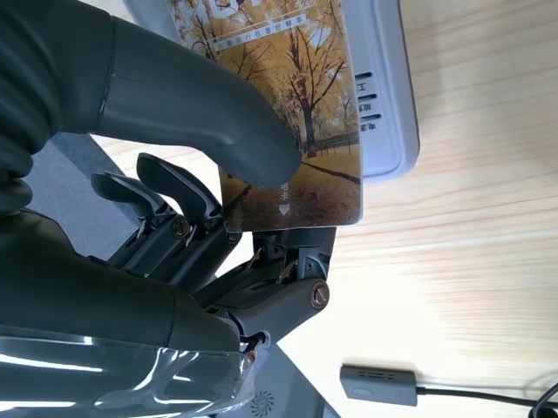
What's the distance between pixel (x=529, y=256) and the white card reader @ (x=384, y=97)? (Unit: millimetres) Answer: My estimate is 146 mm.
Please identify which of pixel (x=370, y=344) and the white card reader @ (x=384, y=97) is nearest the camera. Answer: The white card reader @ (x=384, y=97) is nearer the lens.
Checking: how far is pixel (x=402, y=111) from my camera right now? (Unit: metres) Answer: Roughly 0.142 m.
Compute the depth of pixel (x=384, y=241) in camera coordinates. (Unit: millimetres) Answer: It's roughly 231 mm from the lens.
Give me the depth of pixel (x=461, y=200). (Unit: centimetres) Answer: The camera is 19.6 cm from pixel (x=461, y=200).
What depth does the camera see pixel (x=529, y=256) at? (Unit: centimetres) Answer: 21.0 cm from the camera.
